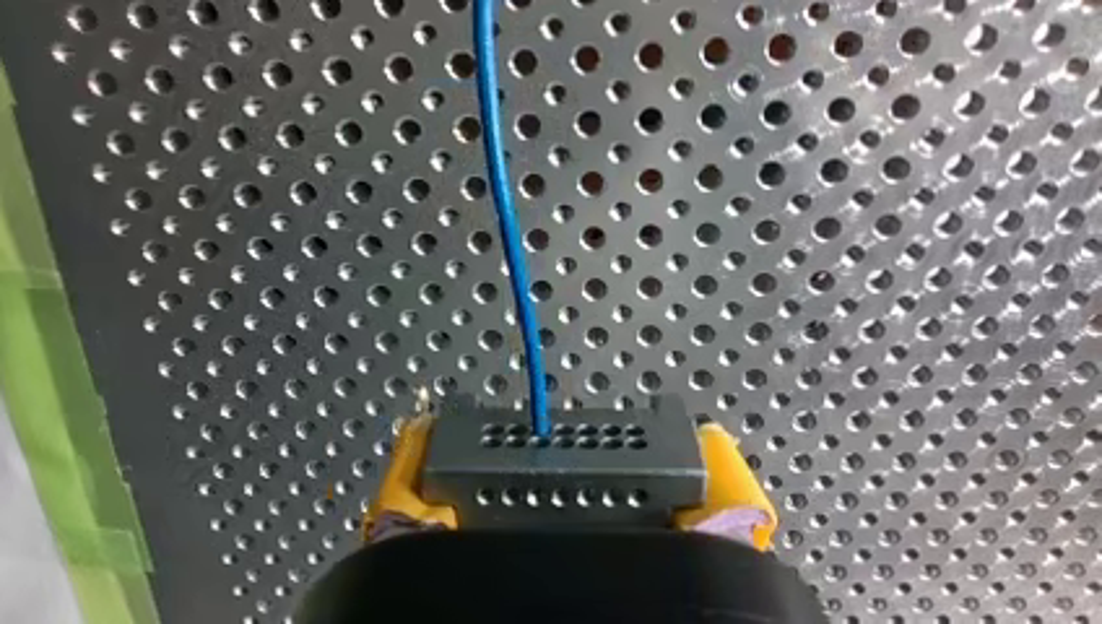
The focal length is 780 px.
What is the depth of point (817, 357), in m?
0.294
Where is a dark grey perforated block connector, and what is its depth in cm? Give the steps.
Pixel: (609, 474)
Endpoints: (427, 461), (700, 461)
Apparent size = 700 - 427 = 273 px
Real size ≈ 3.9 cm
Depth = focal length * real size / apparent size = 780 * 3.9 / 273 = 11.1 cm
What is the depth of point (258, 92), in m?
0.259
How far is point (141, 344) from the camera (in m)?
0.308
